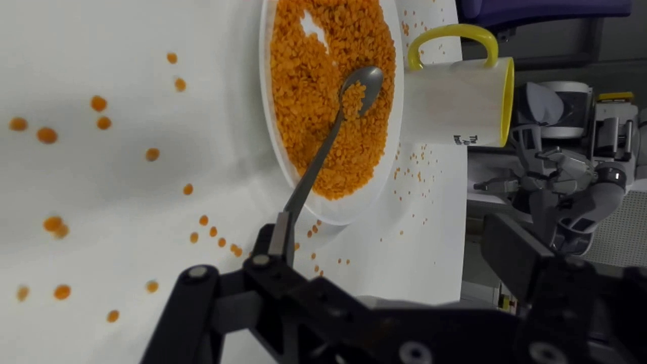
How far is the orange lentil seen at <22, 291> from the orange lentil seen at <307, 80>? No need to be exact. 15 centimeters
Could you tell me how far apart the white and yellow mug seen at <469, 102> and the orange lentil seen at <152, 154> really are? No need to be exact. 26 centimeters
